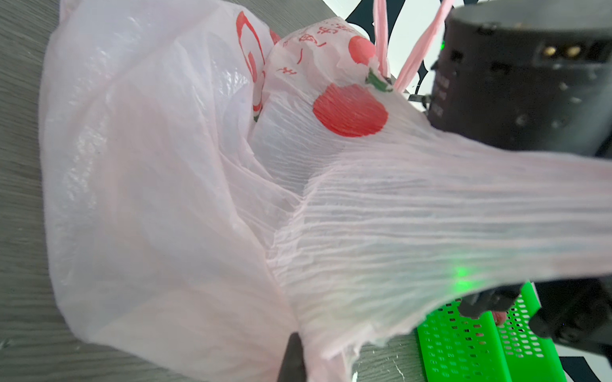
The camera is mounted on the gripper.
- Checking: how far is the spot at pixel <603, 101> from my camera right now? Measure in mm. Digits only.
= 70
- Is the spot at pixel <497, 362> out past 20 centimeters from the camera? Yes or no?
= Yes
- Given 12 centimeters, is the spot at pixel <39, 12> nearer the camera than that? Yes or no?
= No
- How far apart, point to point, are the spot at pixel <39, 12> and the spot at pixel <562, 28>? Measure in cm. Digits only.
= 26.7
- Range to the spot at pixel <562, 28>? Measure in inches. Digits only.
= 2.6
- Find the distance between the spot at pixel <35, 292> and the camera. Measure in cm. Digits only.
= 12.5
